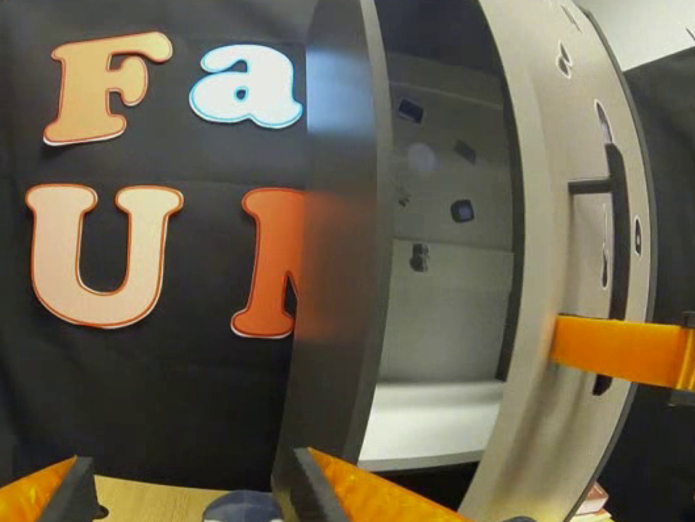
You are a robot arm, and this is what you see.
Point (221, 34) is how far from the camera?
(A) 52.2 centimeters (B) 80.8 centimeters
B
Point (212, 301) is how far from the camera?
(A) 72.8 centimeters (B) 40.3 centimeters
A
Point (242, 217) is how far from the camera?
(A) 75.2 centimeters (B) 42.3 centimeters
A
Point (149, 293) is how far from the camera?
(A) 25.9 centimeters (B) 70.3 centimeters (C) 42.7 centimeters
B
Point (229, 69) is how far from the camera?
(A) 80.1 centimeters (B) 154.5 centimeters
A
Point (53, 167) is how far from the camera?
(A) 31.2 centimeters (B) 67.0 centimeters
B
